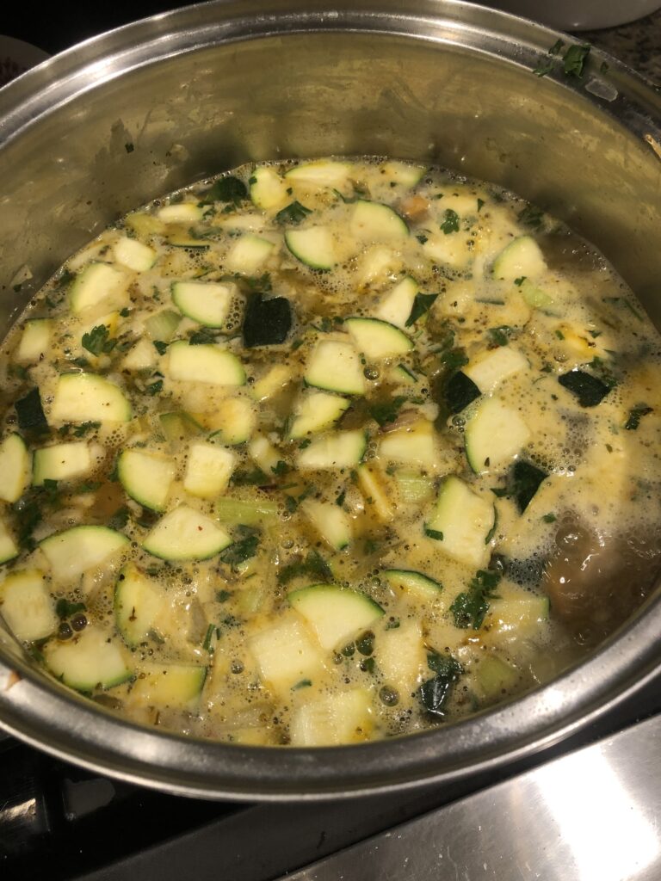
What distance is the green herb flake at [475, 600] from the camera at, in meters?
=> 0.362 meters.
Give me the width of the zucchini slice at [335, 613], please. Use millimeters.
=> 22 millimeters.
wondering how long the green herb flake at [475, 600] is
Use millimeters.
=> 23 millimeters.
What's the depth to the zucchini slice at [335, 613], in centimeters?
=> 35.5 centimeters.
